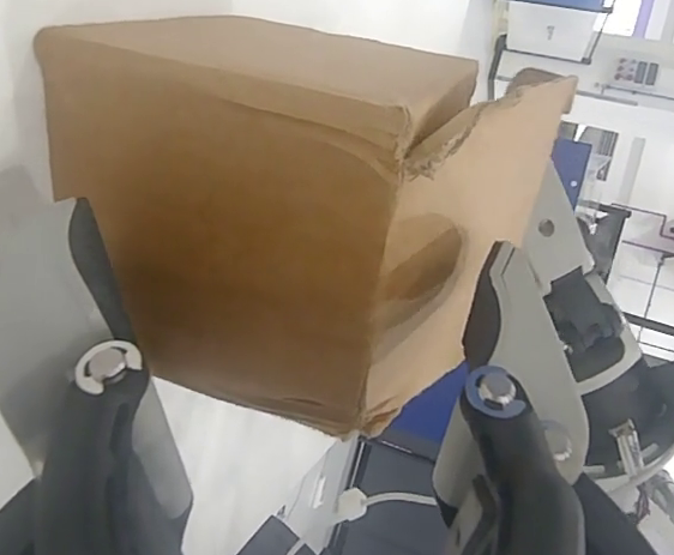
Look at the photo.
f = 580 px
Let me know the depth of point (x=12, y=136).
Point (x=12, y=136) appears at a camera distance of 4 inches.
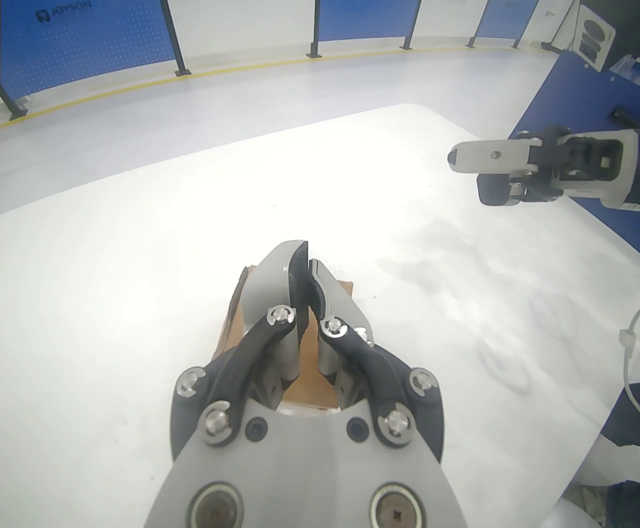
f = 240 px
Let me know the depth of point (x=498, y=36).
Point (x=498, y=36) appears at a camera distance of 123 inches.
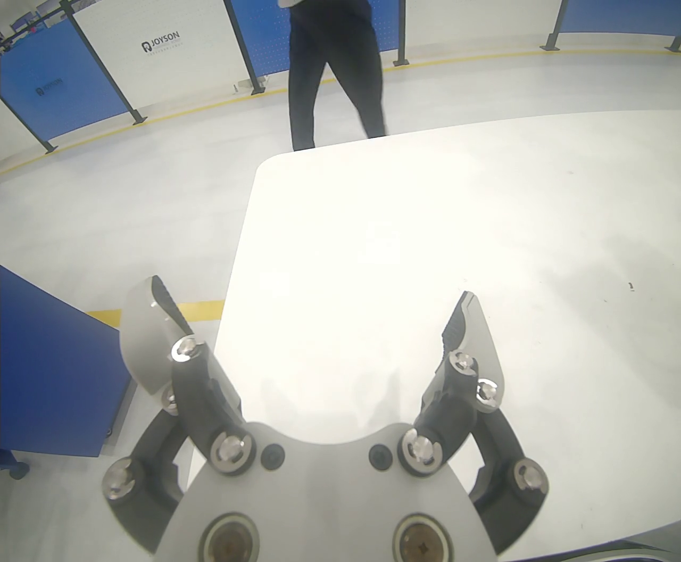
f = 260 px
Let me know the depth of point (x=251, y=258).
Point (x=251, y=258) appears at a camera distance of 14 inches.
